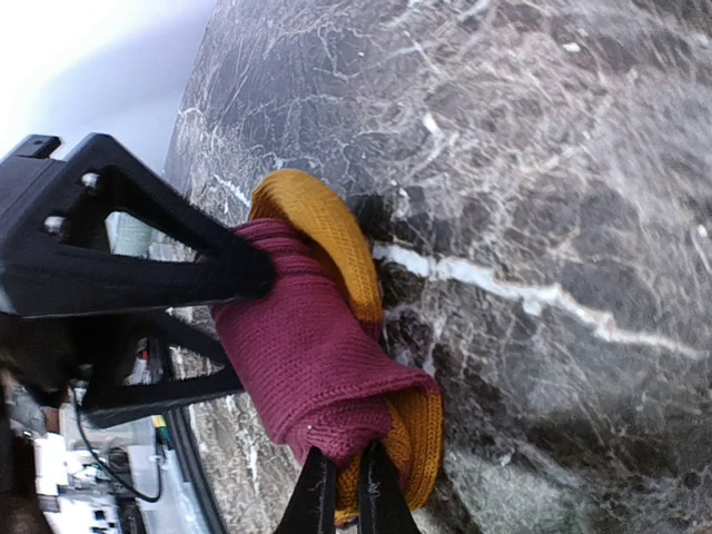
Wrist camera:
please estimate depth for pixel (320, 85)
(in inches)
Around 6.1 inches
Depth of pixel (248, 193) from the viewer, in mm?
Around 204 millimetres
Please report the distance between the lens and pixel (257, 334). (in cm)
Around 10.2 centimetres
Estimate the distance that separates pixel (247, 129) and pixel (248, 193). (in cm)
Around 4.7 centimetres
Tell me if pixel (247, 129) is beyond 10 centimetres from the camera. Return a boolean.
True
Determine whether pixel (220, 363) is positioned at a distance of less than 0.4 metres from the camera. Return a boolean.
True
